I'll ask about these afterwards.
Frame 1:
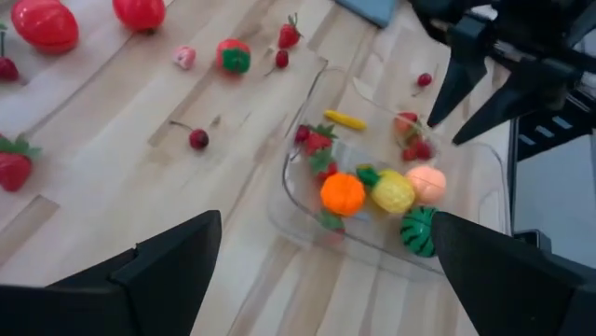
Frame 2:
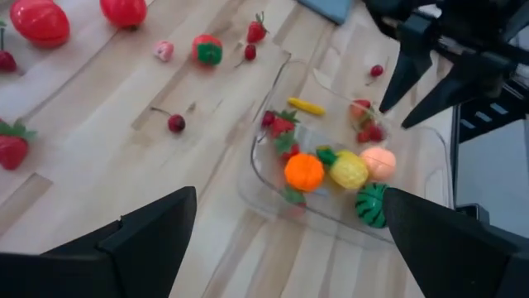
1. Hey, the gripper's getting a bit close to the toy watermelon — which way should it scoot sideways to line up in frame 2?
right
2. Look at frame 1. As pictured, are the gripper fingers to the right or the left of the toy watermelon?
left
